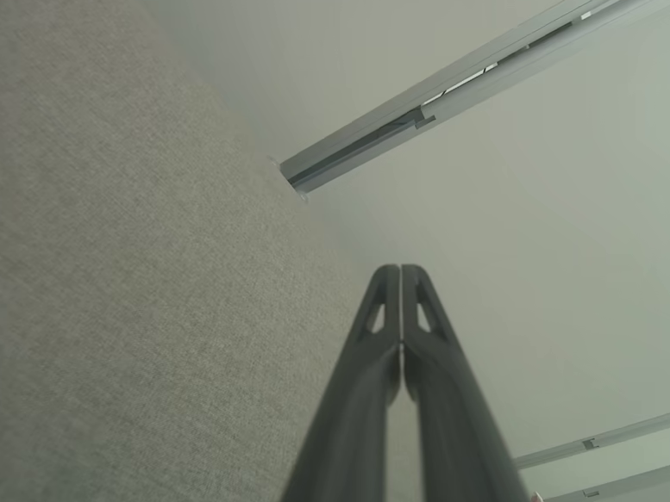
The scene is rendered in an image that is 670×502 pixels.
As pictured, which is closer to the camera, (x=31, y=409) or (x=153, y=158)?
(x=31, y=409)

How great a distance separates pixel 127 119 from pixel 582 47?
0.617 meters

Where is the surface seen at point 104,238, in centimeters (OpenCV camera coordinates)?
(-10.5, -0.6, 21.4)

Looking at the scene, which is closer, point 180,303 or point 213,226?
point 180,303

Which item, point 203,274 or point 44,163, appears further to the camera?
point 203,274

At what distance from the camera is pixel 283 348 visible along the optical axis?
0.949 ft

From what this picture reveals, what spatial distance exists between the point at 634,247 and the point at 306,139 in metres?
0.644

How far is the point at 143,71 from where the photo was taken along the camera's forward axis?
30.5 centimetres

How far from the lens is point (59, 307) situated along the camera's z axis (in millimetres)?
184

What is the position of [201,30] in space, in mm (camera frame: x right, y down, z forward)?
(-185, -311, 624)

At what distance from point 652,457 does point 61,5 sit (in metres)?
1.483

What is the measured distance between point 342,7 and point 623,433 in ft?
3.939

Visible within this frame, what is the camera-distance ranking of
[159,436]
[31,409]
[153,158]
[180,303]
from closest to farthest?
[31,409] < [159,436] < [180,303] < [153,158]

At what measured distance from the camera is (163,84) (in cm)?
31.9

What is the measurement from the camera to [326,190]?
762mm

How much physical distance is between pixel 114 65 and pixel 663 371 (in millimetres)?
1179

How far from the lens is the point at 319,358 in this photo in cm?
31.9

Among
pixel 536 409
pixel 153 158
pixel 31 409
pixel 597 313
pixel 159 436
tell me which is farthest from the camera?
pixel 536 409

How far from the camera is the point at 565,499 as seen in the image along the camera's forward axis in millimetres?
1176

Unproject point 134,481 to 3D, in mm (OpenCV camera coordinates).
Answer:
(-77, 91, 179)

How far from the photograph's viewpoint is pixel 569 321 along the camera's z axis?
2.805ft

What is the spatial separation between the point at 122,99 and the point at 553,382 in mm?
1043

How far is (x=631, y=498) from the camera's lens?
41.17 inches
